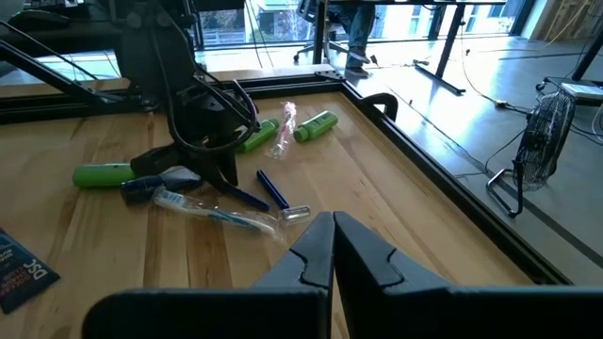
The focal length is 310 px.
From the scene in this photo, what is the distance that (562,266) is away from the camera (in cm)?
139.7

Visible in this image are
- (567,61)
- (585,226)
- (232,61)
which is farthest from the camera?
(567,61)

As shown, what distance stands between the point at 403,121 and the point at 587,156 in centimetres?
131.1

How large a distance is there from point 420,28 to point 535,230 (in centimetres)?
317.3

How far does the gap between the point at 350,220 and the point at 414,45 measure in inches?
174.70

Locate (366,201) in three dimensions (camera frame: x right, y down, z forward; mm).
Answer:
(84, 46, 433)

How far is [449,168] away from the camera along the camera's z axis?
1977 millimetres

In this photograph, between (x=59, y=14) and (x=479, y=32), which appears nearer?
(x=59, y=14)

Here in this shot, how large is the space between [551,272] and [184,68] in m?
0.445

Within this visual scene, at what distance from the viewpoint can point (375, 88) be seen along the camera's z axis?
2.996 m

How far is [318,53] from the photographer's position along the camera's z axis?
2.688 meters

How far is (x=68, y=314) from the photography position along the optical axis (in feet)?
0.930

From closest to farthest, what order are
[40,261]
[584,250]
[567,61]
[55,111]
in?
[40,261], [55,111], [584,250], [567,61]

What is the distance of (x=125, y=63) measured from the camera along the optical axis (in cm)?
26.8

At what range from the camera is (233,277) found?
0.325 metres

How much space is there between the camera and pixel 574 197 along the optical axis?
180.5 cm

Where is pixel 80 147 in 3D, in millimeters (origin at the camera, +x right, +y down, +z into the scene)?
(-371, -35, 492)

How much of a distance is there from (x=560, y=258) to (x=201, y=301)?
1.898 meters

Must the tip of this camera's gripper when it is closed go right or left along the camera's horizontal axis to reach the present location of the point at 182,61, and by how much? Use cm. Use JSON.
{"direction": "left", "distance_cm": 12.9}

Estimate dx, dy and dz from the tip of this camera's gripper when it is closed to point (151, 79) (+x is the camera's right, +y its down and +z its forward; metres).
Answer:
(-0.155, -0.101, 0.170)

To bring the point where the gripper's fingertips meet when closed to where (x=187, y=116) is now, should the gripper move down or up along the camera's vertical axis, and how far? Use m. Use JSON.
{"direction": "up", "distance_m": 0.079}

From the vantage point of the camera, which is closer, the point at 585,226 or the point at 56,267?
the point at 56,267

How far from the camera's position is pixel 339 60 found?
343.8 cm

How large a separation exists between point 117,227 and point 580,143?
10.033 feet

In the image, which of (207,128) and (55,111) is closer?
(207,128)

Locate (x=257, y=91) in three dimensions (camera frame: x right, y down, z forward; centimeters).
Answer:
(-11.0, -16.9, 67.0)

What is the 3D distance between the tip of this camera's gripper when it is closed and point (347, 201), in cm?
32.6
